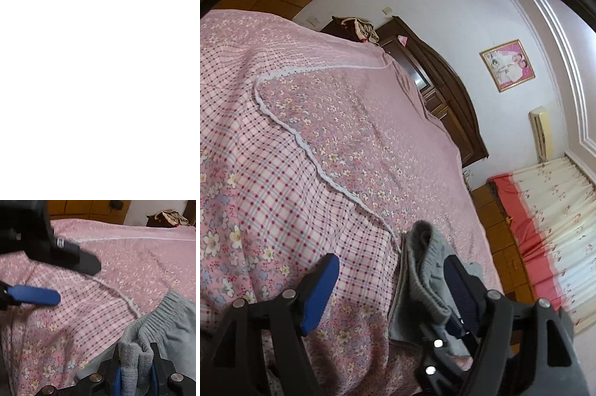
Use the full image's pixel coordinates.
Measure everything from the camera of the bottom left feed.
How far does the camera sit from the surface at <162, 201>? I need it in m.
approximately 2.14 m
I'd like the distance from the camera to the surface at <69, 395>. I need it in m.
approximately 0.07 m
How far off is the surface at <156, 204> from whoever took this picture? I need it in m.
approximately 2.23 m
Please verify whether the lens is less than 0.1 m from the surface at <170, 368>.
yes
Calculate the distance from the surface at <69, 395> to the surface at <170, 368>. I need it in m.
approximately 0.06 m
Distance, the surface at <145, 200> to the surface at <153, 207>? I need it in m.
approximately 0.22 m
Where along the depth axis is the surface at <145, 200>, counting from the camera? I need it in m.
approximately 2.36 m
